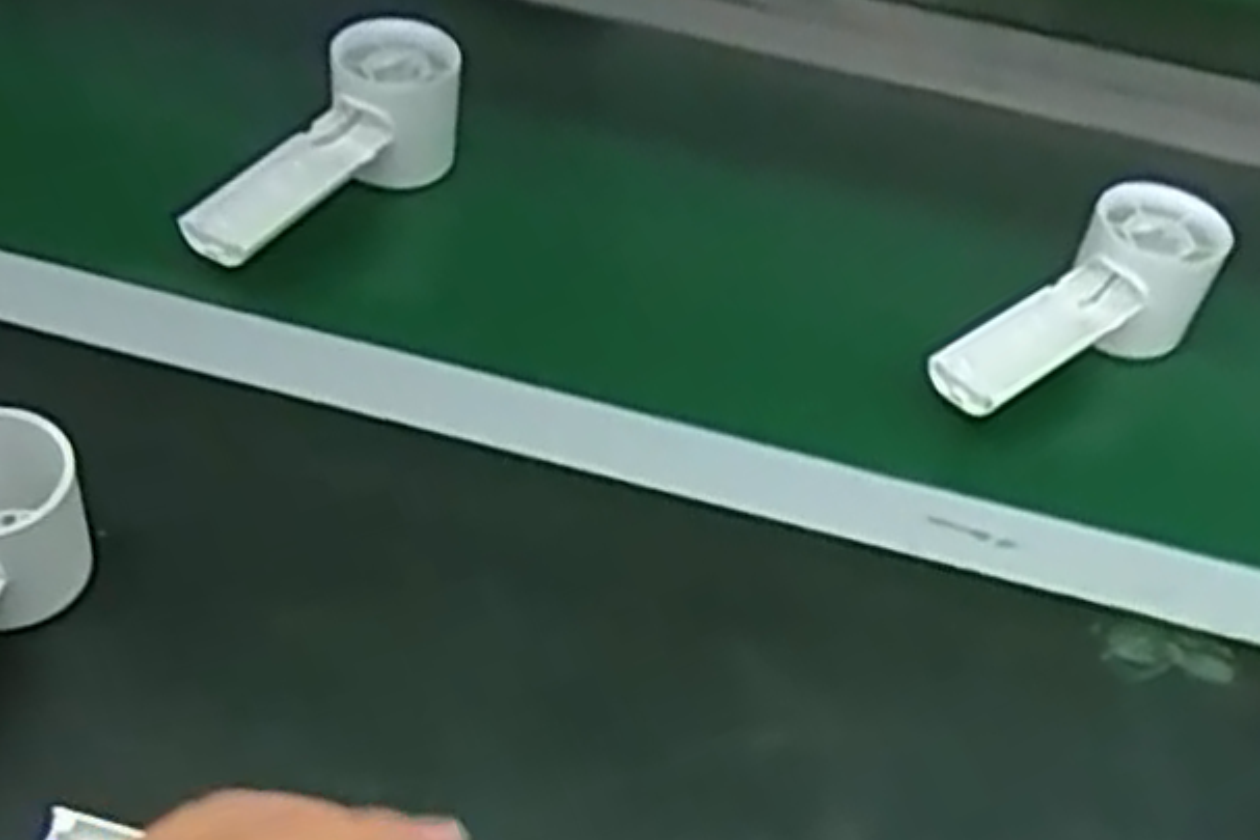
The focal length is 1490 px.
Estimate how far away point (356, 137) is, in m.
0.611
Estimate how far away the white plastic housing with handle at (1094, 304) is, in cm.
62.4
